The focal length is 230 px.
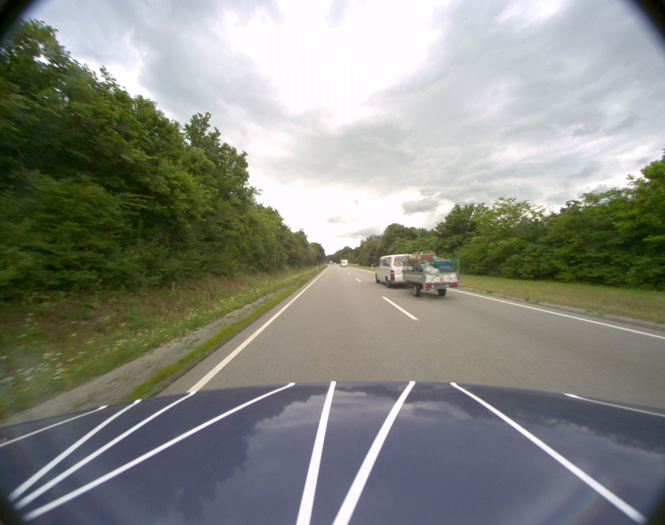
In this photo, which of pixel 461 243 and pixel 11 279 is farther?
pixel 461 243

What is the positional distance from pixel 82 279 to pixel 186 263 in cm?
432

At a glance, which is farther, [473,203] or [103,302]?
[473,203]

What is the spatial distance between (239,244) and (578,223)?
26734 mm

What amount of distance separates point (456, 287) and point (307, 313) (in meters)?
4.64

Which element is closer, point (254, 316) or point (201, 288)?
point (254, 316)

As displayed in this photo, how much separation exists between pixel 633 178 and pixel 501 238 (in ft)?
43.1

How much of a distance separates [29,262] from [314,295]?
919cm

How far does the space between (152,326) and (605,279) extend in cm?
2559

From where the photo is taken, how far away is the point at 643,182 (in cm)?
1583

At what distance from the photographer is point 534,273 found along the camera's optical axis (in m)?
20.5

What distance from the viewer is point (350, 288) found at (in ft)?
48.7

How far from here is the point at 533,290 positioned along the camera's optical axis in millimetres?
14697

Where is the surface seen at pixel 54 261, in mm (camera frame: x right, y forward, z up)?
(-7253, 6062, 93)

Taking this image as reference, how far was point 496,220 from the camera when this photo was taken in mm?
26093

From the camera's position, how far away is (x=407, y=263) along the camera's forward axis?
10.7 m

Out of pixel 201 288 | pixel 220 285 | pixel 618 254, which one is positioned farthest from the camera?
pixel 618 254

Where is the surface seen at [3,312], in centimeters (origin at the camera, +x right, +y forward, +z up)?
(-664, 469, -95)

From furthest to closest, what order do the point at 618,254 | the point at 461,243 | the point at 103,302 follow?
the point at 461,243 → the point at 618,254 → the point at 103,302

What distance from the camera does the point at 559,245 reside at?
1971 centimetres

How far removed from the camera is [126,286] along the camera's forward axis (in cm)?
772

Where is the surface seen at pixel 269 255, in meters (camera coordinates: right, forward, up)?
(-7.07, 25.49, 1.07)

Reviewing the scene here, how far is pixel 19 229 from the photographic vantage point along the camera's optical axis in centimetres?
565
